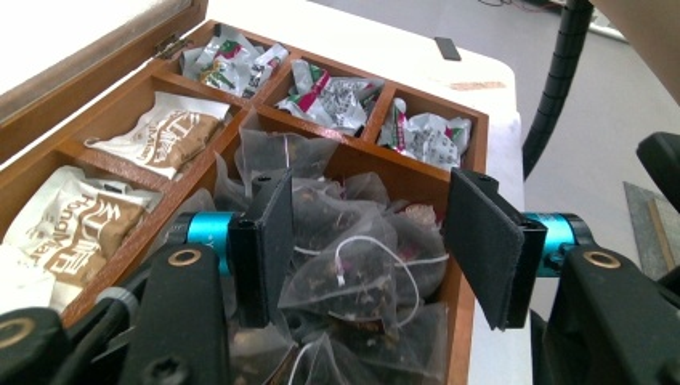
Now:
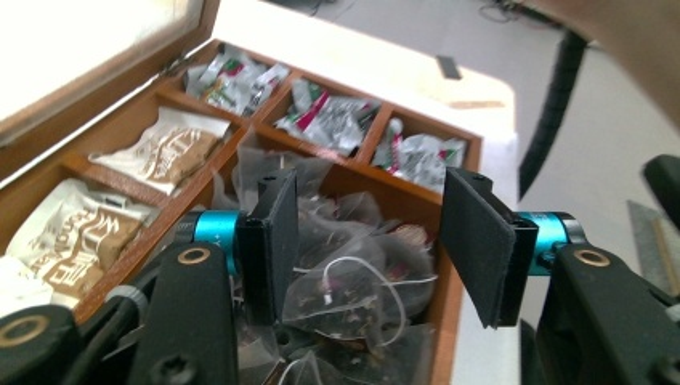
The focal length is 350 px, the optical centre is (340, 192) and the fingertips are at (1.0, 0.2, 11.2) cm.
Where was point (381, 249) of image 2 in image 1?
[393, 228]
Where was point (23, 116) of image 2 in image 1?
[10, 98]
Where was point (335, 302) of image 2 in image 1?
[348, 283]
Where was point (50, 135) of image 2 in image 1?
[42, 120]
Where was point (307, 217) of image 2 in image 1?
[315, 197]
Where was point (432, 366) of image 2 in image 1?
[449, 345]
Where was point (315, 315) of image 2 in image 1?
[327, 297]
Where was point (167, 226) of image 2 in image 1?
[171, 211]
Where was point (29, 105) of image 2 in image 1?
[16, 86]
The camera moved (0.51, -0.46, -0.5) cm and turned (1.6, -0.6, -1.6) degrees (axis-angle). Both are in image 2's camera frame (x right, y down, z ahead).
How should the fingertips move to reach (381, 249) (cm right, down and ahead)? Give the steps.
In image 1: (393, 228)
Lens distortion: small
Corrected for the turn = (393, 228) rotated by (-1.6, 0.6, 1.6) degrees = (396, 240)
Shift in x = 396 - 381 = 15 px
Pixels from centre = 396 - 340 = 56 px
Depth = (focal length * move right - pixels from centre * move ahead) / shift = (350 * 0.51 - 56 * (-0.5)) / 15 = (178.5 - (-28)) / 15 = 206.5 / 15 = 13.8 cm
Right of the camera = (x - centre x) * depth / focal length = (381 - 340) * 13.8 / 350 = 1.6 cm
Down from the camera = (y - centre y) * depth / focal length = (249 - 192) * 13.8 / 350 = 2.2 cm
Offset = (right, down, depth) - fingertips = (1.6, 2.2, 13.8) - (1.0, 0.2, 11.2) = (0.6, 2.0, 2.6) cm
Between the fingers? no
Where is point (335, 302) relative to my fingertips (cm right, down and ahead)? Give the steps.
In image 1: (348, 283)
Lens distortion: small
Corrected for the turn = (348, 283) rotated by (-1.6, 0.6, 1.6) degrees = (349, 294)
Shift in x = 349 - 335 = 14 px
Pixels from centre = 349 - 340 = 9 px
Depth = (focal length * move right - pixels from centre * move ahead) / shift = (350 * 0.51 - 9 * (-0.5)) / 14 = (178.5 - (-4.5)) / 14 = 183 / 14 = 13.1 cm
Right of the camera = (x - centre x) * depth / focal length = (335 - 340) * 13.1 / 350 = -0.2 cm
Down from the camera = (y - centre y) * depth / focal length = (302 - 192) * 13.1 / 350 = 4.1 cm
Offset = (right, down, depth) - fingertips = (-0.2, 4.1, 13.1) - (1.0, 0.2, 11.2) = (-1.2, 3.9, 1.9) cm
Between the fingers? no
